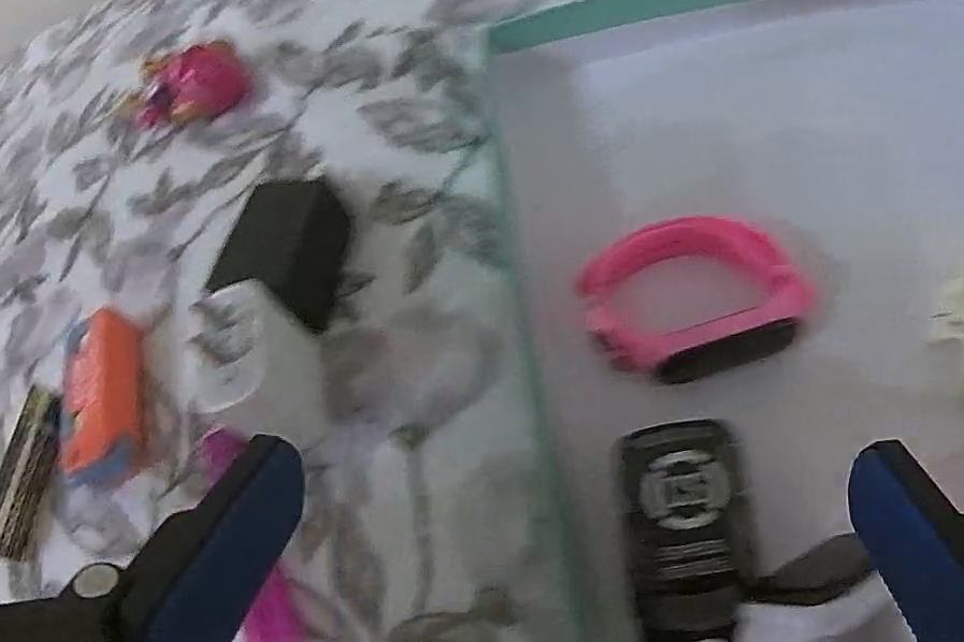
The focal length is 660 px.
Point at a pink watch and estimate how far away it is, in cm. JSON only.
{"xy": [741, 336], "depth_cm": 17.9}
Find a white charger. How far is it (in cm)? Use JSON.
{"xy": [257, 380], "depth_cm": 17.5}
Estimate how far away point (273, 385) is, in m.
0.18
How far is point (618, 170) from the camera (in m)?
0.24
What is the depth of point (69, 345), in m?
0.22
